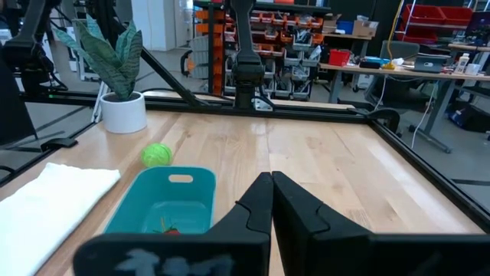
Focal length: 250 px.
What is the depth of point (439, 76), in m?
2.241
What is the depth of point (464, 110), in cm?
327.9
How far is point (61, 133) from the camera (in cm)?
237.0
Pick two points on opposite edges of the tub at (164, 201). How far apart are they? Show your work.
True size ≈ 12.1 cm
Edge pixels: (123, 199), (214, 200)
Size in the image = √((214 - 123)² + (200 - 199)²) = 91 px
